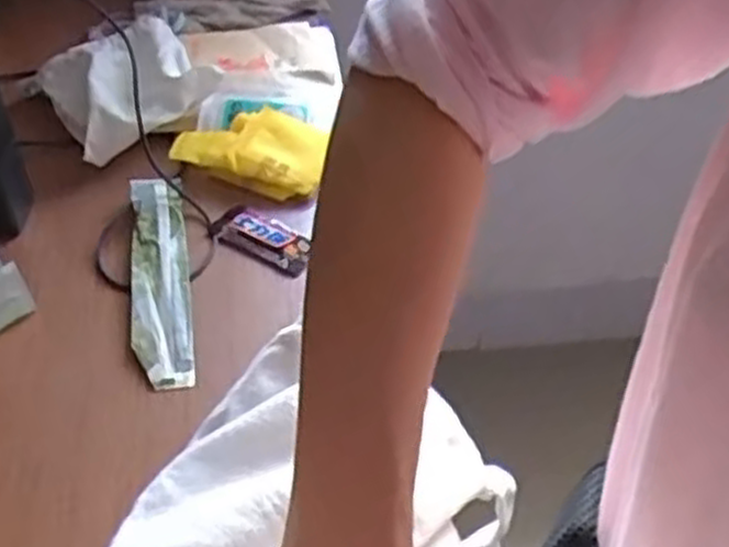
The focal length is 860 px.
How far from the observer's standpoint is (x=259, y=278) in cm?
67.3

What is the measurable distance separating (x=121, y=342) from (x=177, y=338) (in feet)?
0.152

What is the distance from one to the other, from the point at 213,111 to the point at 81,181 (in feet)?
0.446

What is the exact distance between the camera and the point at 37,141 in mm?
744

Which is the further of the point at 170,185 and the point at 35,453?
the point at 170,185

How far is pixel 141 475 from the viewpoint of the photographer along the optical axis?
1.798 ft

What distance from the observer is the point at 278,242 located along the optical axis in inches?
27.50

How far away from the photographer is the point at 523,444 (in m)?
1.465

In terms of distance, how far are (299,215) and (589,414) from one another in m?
0.925

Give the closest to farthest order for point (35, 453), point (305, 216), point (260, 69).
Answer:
point (35, 453) → point (305, 216) → point (260, 69)

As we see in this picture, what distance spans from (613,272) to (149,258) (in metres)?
0.984

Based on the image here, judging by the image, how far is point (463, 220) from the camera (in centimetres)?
33.1

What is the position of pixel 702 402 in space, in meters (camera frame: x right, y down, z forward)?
(0.101, 0.039, 0.271)

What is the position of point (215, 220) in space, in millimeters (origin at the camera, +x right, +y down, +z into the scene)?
(-127, -45, 722)

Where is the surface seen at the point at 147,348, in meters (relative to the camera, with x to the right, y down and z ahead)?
(-0.158, 0.055, 0.615)

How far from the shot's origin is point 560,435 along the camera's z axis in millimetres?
1476

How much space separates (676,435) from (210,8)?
2.395 ft

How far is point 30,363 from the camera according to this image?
0.611 metres

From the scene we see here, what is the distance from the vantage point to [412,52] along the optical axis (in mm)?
306

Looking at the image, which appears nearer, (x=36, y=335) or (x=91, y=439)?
(x=91, y=439)

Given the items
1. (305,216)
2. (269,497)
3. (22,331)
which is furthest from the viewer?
(305,216)

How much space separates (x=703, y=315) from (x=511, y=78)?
0.102 meters
